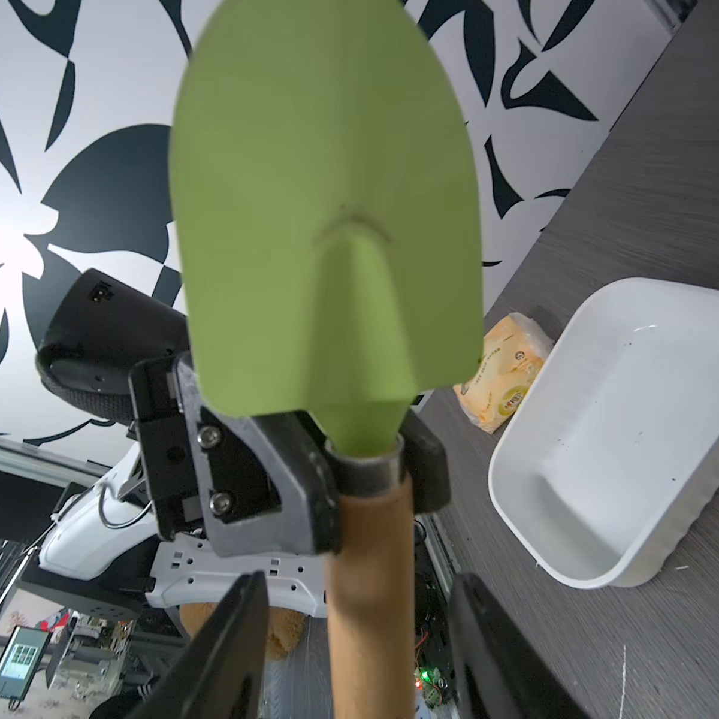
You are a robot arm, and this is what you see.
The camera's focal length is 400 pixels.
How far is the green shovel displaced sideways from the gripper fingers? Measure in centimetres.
0.9 cm to the left
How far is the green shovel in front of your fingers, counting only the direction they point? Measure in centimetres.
roughly 1.5 cm
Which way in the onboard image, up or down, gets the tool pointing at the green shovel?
up
